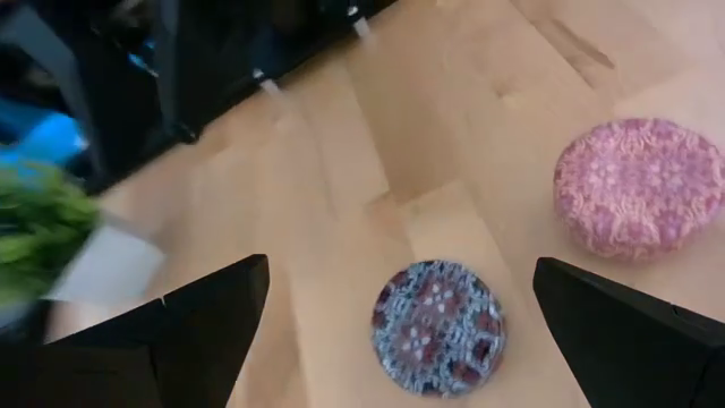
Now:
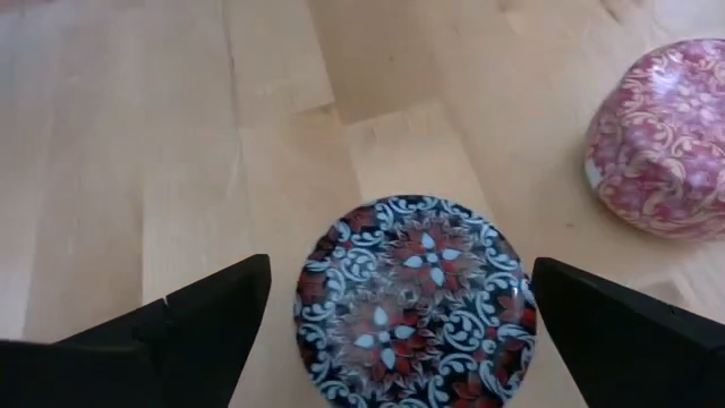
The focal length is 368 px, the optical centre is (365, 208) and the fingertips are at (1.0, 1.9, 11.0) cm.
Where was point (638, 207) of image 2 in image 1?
[585, 245]
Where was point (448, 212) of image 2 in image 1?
[447, 269]
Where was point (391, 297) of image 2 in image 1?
[418, 321]
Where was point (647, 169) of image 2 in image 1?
[575, 223]
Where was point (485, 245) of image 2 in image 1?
[468, 287]
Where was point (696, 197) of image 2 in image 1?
[604, 240]
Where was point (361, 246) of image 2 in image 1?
[401, 295]
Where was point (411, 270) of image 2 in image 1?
[427, 306]
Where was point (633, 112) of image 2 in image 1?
[561, 187]
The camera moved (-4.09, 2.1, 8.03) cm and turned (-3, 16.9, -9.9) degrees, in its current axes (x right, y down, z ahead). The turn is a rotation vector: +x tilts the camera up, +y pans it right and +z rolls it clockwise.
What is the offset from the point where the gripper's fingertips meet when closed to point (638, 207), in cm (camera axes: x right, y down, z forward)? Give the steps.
In image 1: (585, 245)
Lens distortion: small
Corrected for the turn = (585, 245) rotated by (3, -16.9, 9.9) degrees = (450, 247)
Disparity in x = 450 - 638 = -188 px
Pixels from centre = 450 - 365 = 85 px
Depth = (focal length * move right - pixels from centre * move ahead) / disparity = (368 * (-4.09) - 85 * 8.03) / (-188) = (-1505.12 - 682.55) / (-188) = -2187.67 / (-188) = 11.6 cm
Right of the camera = (x - centre x) * depth / focal length = (638 - 365) * 11.6 / 368 = 8.6 cm
Down from the camera = (y - centre y) * depth / focal length = (207 - 208) * 11.6 / 368 = 0.0 cm
From the fingertips = (right, down, depth) - fingertips = (8.6, 0.0, 11.6) - (1.0, 1.9, 11.0) = (7.6, -1.9, 0.6) cm
If I closed now, would that point be between the fingertips? no
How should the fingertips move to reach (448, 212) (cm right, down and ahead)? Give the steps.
In image 1: (447, 269)
Lens distortion: small
Corrected for the turn = (447, 269) rotated by (3, -16.9, 9.9) degrees = (328, 252)
Disparity in x = 328 - 448 = -120 px
Pixels from centre = 328 - 365 = -37 px
Depth = (focal length * move right - pixels from centre * move ahead) / disparity = (368 * (-4.09) - (-37) * 8.03) / (-120) = (-1505.12 - (-297.11)) / (-120) = -1208.01 / (-120) = 10.1 cm
Right of the camera = (x - centre x) * depth / focal length = (448 - 365) * 10.1 / 368 = 2.3 cm
Down from the camera = (y - centre y) * depth / focal length = (212 - 208) * 10.1 / 368 = 0.1 cm
From the fingertips = (right, down, depth) - fingertips = (2.3, 0.1, 10.1) - (1.0, 1.9, 11.0) = (1.3, -1.8, -0.9) cm
If I closed now, would that point be between the fingertips? no
